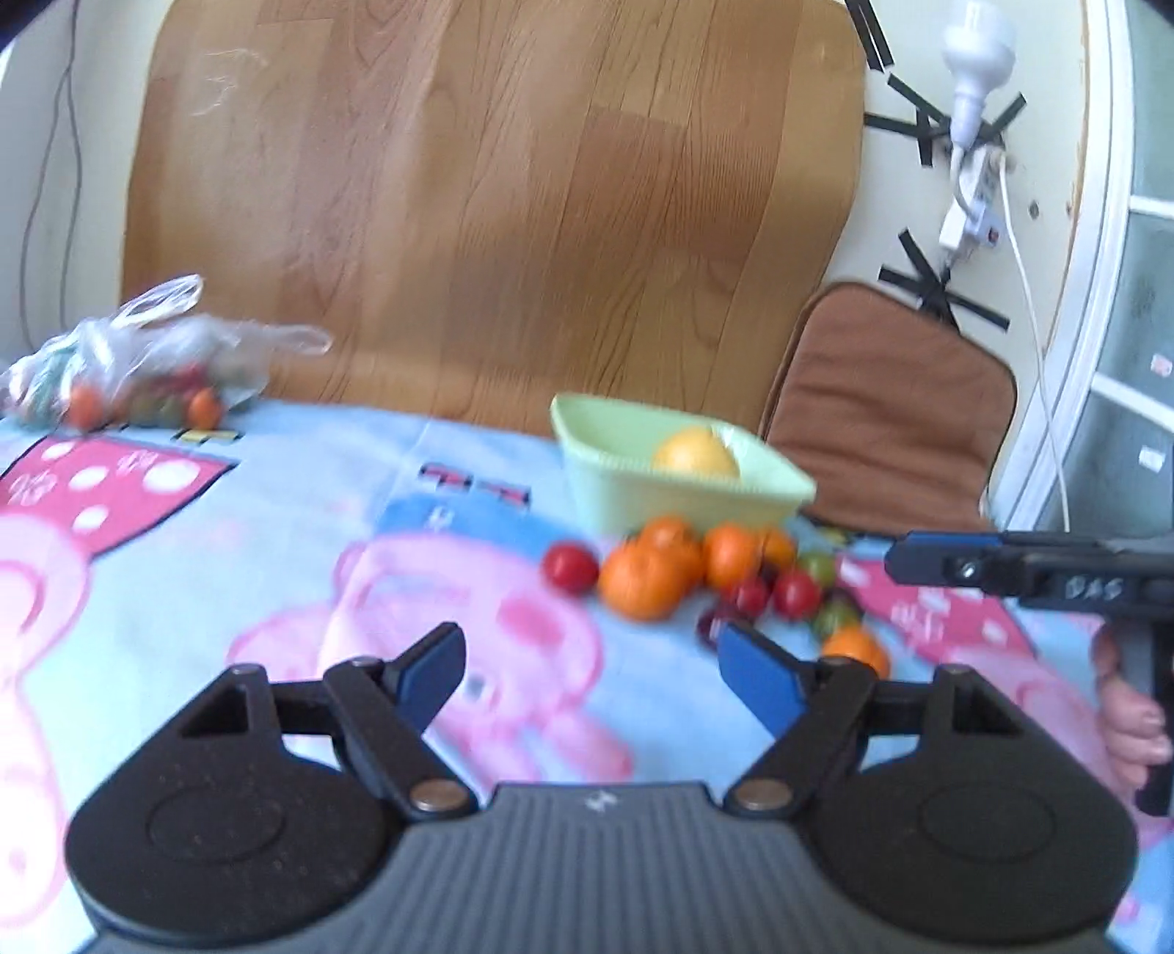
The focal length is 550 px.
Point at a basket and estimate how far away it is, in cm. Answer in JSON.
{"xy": [683, 491], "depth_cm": 31.7}
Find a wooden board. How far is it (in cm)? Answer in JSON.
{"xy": [500, 206], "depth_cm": 43.2}
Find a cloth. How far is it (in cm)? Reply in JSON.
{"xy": [221, 588], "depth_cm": 20.5}
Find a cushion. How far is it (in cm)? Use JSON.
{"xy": [896, 412], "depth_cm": 55.7}
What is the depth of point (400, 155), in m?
0.40
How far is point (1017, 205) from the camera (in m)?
0.47
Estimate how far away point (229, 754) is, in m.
0.06
